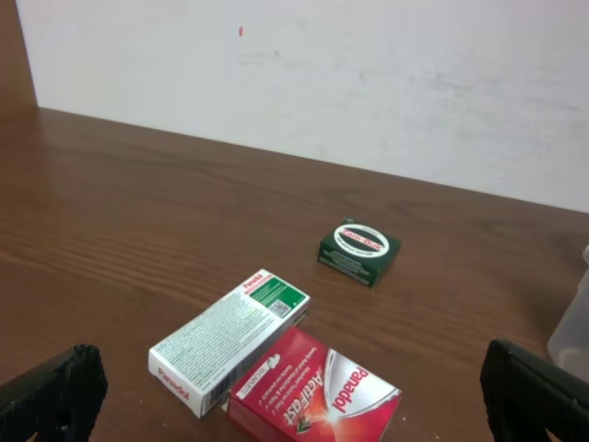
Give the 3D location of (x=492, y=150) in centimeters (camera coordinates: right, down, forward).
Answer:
(27.6, -9.8, 56.0)

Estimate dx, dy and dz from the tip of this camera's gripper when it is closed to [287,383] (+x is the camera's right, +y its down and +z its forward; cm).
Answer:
(-0.1, 6.8, 15.3)

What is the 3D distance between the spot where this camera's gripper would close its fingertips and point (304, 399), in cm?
16.3

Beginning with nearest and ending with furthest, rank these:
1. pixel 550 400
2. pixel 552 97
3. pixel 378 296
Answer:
pixel 550 400, pixel 378 296, pixel 552 97

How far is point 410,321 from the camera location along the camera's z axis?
0.351 meters

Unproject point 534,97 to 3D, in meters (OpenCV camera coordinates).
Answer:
(0.309, -0.159, 0.518)

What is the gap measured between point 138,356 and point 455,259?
0.333 meters

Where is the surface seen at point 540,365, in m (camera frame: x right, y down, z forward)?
(0.047, 0.028, 0.077)

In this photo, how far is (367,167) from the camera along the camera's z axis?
0.607 meters

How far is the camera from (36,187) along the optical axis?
45.6cm

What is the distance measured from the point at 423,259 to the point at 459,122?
0.230 metres

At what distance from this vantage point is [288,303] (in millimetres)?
313

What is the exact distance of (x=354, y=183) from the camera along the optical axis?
56.9 cm

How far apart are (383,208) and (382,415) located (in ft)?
1.030

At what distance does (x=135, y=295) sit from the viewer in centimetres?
33.3

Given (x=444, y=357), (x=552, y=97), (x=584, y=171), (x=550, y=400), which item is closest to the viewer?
(x=550, y=400)

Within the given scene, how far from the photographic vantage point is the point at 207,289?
13.85 inches

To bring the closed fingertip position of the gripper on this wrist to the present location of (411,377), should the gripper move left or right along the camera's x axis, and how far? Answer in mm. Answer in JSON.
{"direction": "right", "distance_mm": 91}

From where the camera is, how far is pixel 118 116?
649mm

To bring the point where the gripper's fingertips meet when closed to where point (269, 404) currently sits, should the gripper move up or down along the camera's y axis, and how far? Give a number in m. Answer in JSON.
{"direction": "down", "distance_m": 0.075}

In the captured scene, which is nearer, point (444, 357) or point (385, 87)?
point (444, 357)

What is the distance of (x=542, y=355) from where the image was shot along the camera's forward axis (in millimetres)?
336

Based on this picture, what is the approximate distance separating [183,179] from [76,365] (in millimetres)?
449

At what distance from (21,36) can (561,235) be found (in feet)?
2.754

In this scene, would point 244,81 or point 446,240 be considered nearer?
point 446,240

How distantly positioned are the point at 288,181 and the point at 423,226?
18.6 cm

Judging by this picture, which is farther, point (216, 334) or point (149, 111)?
point (149, 111)
